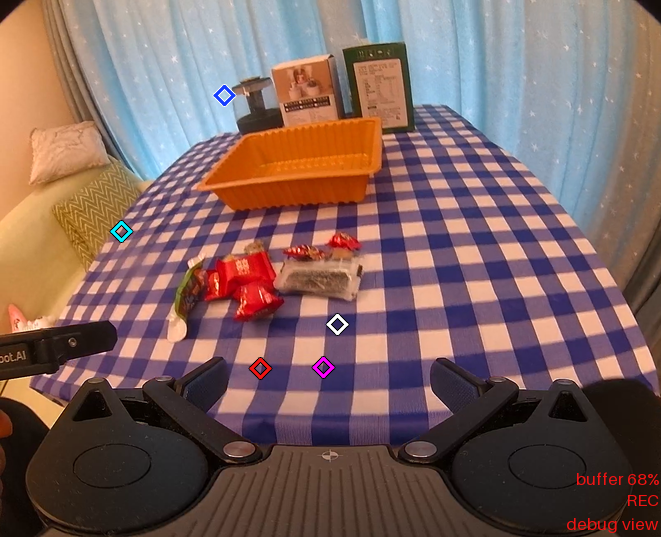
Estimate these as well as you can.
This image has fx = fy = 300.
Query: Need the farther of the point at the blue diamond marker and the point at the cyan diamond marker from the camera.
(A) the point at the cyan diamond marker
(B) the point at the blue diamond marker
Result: (B)
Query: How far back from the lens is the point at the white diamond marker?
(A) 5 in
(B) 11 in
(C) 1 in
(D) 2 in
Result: (B)
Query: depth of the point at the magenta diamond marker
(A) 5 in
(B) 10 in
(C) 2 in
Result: (B)
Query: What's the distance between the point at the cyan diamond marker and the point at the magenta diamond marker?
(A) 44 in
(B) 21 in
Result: (B)
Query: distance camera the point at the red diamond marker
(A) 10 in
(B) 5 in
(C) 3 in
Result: (A)
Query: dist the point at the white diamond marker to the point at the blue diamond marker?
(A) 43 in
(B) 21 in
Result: (A)
